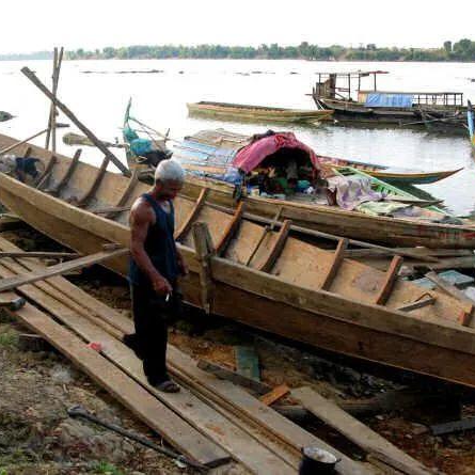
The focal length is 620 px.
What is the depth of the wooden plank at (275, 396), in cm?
475.4
